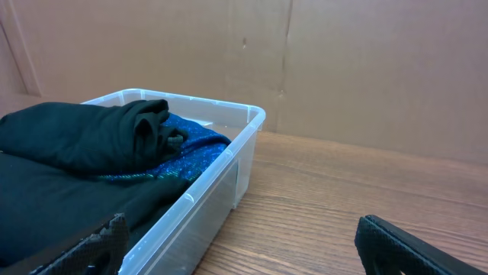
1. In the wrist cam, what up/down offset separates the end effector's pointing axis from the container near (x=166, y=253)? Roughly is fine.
You need 8cm down.
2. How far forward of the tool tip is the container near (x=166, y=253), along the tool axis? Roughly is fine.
6cm in the pointing direction.
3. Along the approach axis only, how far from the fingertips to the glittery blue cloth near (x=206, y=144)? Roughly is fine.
I'd say 21cm.
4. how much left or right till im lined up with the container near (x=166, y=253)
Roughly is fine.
About 6cm left, I think.
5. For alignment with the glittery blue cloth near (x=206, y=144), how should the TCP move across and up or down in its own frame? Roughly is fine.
Shift 5cm left and 7cm down.
